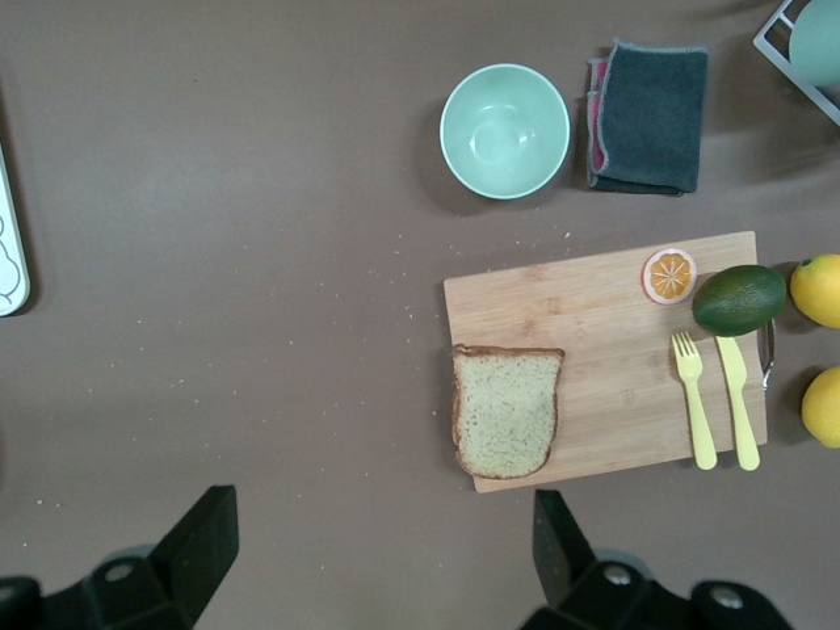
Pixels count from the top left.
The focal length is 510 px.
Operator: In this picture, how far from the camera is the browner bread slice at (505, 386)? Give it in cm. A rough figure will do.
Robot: about 52 centimeters
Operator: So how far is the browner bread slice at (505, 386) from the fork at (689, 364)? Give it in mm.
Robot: about 196 millimeters
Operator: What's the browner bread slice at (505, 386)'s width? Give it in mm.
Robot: about 108 millimeters
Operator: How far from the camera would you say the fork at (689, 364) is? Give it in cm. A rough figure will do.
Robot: about 53 centimeters
